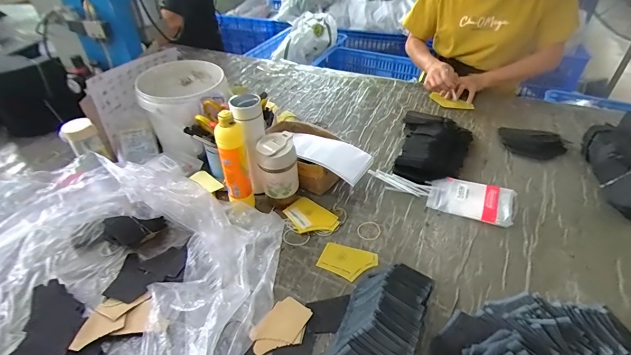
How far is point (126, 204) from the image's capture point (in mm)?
591

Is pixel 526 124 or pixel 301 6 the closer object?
pixel 526 124

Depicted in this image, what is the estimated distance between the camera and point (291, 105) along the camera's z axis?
1122 mm

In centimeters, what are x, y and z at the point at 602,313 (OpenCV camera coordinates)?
(42.9, 20.4, 52.3)

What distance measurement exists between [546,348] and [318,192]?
1.642ft

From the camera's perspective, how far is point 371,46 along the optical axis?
2.357 m

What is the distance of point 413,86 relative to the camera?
1181 millimetres

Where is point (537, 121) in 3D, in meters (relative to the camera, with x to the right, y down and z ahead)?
(0.645, -0.164, 1.016)

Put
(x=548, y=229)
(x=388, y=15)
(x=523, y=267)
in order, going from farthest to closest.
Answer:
(x=388, y=15) → (x=548, y=229) → (x=523, y=267)

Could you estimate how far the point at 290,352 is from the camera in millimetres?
534

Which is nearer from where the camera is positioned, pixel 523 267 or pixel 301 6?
pixel 523 267

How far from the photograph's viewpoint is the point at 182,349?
1.706 feet

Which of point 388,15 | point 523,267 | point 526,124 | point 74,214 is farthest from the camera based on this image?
point 388,15

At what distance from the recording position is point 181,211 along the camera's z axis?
553mm

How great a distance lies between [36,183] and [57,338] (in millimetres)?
254

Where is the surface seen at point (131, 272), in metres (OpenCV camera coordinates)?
(-0.336, 0.175, 0.639)

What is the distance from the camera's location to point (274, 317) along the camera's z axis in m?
0.571

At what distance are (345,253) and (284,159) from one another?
0.727ft

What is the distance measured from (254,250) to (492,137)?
72.3cm

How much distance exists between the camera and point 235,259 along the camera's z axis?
593mm

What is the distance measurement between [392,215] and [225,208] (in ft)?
1.157

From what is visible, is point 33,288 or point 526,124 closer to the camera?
point 33,288

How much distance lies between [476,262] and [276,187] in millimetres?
417
